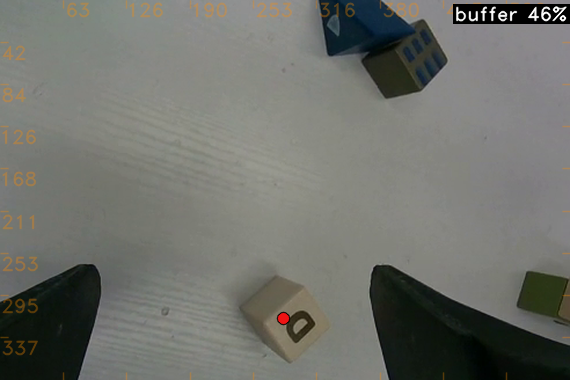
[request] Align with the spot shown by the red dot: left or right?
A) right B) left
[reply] A)
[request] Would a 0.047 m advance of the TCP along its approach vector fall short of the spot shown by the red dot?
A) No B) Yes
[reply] A)
